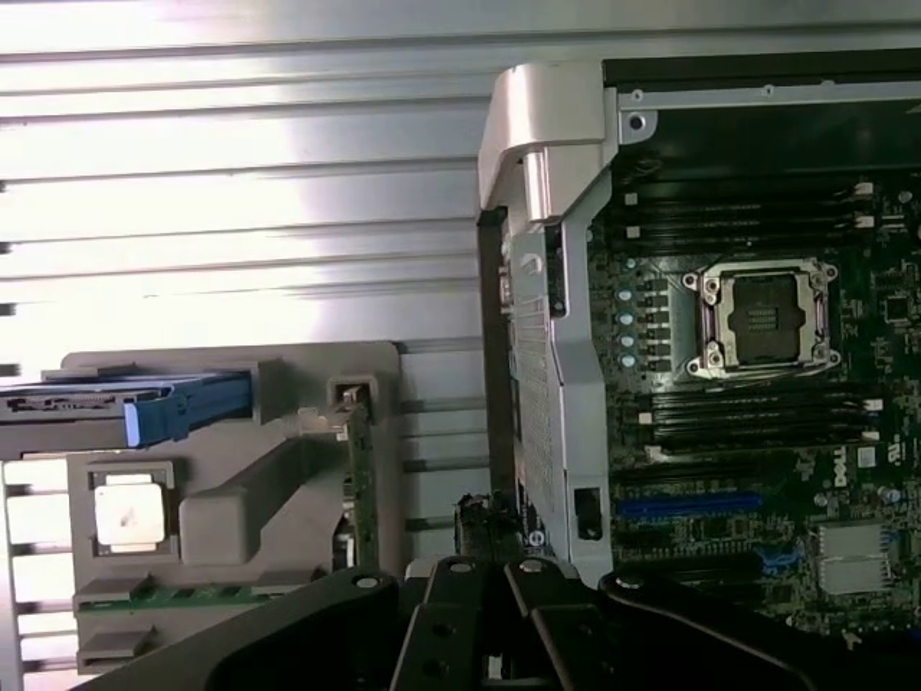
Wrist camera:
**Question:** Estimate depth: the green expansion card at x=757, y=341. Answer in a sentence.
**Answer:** Relative to the camera, the green expansion card at x=757, y=341 sits at a depth of 362 mm.

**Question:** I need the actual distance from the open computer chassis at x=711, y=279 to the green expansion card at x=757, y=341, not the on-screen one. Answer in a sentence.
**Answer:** In the real scene, the open computer chassis at x=711, y=279 and the green expansion card at x=757, y=341 are separated by 51 mm, point to point.

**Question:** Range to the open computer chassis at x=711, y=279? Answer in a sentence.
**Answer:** Seen from the camera, the open computer chassis at x=711, y=279 lies at a depth of 356 mm.

